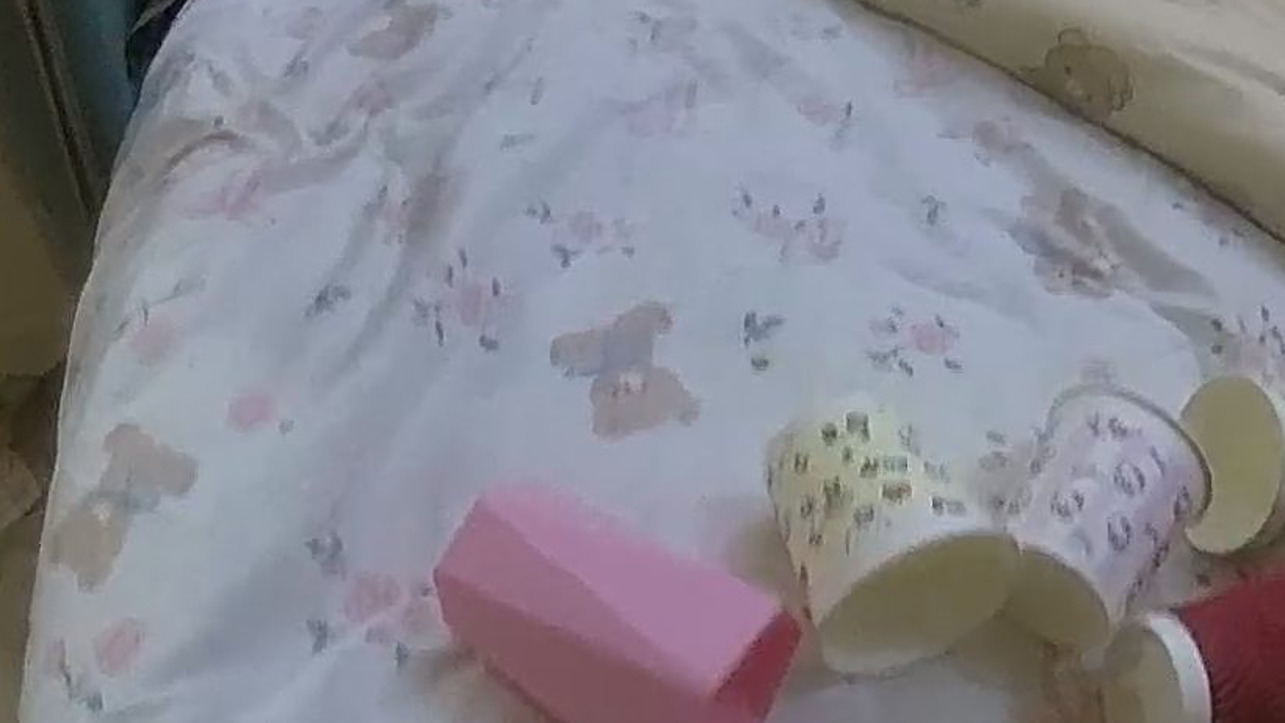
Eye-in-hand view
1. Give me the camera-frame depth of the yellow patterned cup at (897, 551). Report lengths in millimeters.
264
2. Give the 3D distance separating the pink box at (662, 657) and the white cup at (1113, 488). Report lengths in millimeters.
160
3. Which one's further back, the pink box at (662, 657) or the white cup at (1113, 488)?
white cup
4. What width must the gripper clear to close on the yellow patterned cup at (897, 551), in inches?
2.2
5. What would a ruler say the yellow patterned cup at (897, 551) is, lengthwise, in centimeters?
8.9
